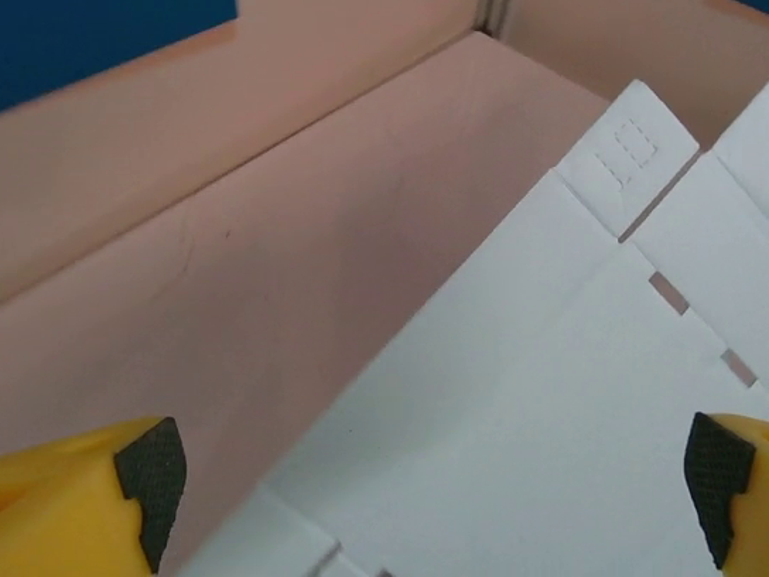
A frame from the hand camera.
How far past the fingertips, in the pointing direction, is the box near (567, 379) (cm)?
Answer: 9cm
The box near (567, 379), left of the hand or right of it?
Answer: Right
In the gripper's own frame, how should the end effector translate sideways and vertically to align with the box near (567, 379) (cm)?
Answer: 5cm right; 6cm down
